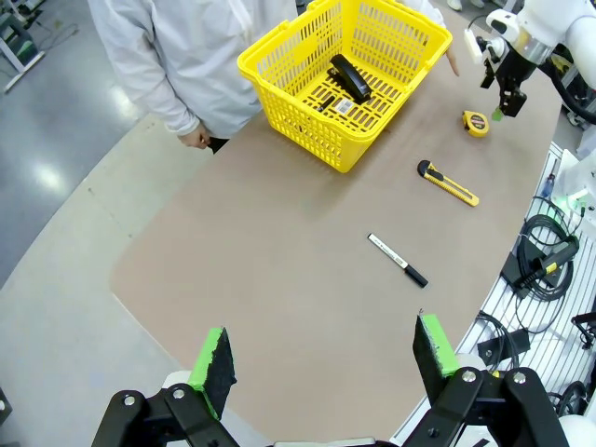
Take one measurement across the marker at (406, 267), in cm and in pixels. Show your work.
Actual span ≈ 13.9 cm
Endpoints: (369, 234), (426, 285)
Apparent span = √((426 − 369)² + (285 − 234)²) = 76 px
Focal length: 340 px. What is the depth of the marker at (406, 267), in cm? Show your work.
Depth = focal length × actual span ÷ apparent span = 340 × 13.9 ÷ 76 = 62.2 cm
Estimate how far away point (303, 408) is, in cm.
51.0
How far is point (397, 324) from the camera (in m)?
0.553
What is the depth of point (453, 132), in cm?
67.4
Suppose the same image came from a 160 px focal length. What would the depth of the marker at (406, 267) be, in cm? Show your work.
Depth = focal length × actual span ÷ apparent span = 160 × 13.9 ÷ 76 = 29.3 cm
